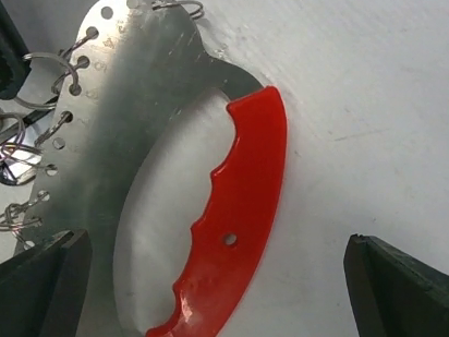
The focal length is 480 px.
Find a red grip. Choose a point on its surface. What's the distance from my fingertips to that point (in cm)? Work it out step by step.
Where the fingertips would meet: pixel (215, 241), depth ~ 14.9 cm
Red grip: pixel (230, 232), depth ~ 18.5 cm
Ahead = object depth - fingertip depth = 18.5 - 14.9 = 3.6 cm
Right of the fingertips ~ 0.5 cm
Down from the fingertips ~ 0.1 cm
Total distance = sqrt(ahead**2 + right**2 + down**2) = sqrt(3.6**2 + 0.5**2 + 0.1**2) = 3.6 cm
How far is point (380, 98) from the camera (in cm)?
18.3
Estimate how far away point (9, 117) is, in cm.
18.9
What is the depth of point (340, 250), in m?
0.188
